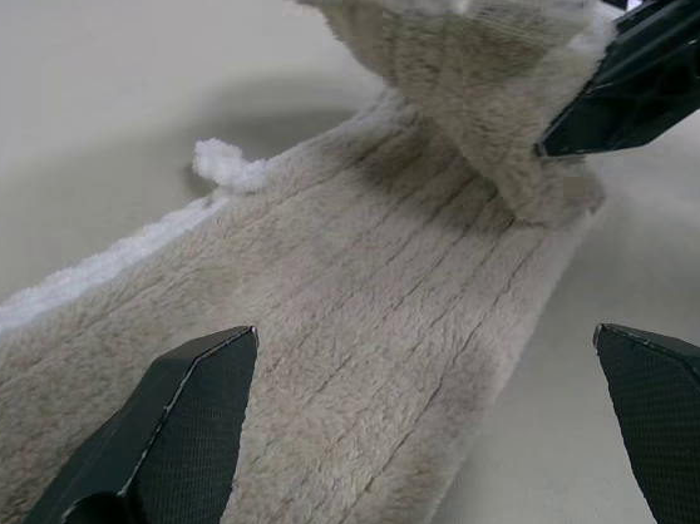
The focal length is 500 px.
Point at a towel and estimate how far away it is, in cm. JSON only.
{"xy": [356, 374], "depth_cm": 11.8}
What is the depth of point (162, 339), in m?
0.112
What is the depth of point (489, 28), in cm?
11.5
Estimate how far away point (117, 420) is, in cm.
6.5
